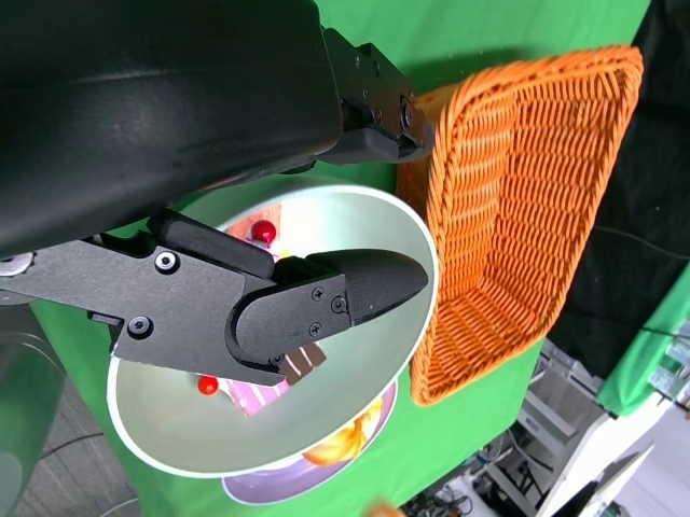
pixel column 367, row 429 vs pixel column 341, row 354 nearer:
Pixel column 341, row 354
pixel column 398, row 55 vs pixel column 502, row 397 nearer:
Pixel column 398, row 55
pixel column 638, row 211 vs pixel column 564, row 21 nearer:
Pixel column 564, row 21
